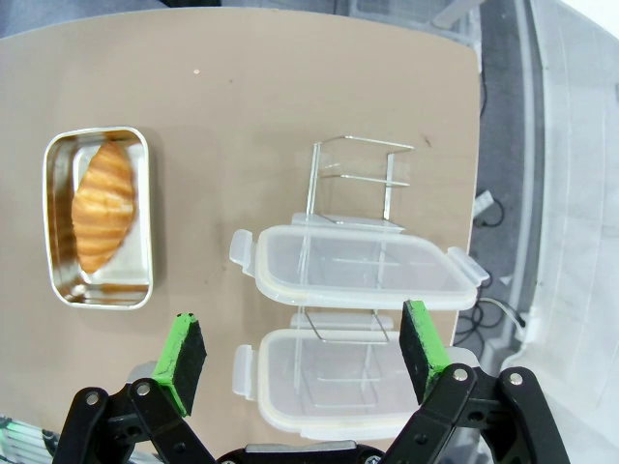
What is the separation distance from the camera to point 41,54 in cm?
31.3

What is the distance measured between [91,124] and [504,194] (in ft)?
5.037

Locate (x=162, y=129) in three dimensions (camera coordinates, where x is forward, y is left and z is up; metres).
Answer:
(0.356, 0.163, 0.121)

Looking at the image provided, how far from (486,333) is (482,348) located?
8.0 cm

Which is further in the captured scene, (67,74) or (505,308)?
(505,308)

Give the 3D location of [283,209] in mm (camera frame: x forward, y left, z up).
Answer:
(388, 29, 32)

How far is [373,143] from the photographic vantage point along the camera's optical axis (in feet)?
1.276

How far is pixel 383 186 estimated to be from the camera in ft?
1.306

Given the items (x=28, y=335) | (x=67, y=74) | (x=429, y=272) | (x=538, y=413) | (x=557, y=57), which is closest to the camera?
(x=538, y=413)

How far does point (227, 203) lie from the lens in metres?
0.379

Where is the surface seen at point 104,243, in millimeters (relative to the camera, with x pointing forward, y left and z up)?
(336, 220, -5)

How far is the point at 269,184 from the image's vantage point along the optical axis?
38.2 cm

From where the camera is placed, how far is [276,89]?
1.200 feet

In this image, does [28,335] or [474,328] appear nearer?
[28,335]

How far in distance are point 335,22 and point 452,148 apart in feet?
0.681

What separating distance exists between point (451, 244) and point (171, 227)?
0.335m

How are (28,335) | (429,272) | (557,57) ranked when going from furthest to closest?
(557,57) > (28,335) > (429,272)

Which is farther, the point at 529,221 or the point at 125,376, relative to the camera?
the point at 529,221

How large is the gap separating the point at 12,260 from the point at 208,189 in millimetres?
300

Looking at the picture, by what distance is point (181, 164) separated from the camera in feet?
1.200

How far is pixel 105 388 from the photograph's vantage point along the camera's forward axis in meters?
0.395

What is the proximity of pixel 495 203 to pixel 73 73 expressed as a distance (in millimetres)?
1535

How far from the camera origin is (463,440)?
151.1 cm
